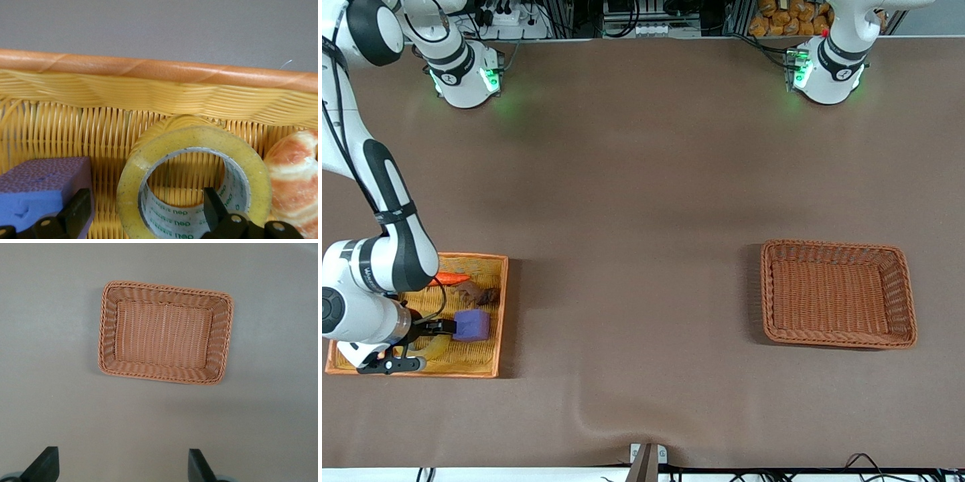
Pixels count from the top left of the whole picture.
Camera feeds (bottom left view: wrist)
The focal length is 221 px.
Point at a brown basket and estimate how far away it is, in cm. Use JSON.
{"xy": [166, 332], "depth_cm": 64.0}
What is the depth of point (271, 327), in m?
0.64
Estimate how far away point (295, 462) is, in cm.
69.9
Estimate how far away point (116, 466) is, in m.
0.70
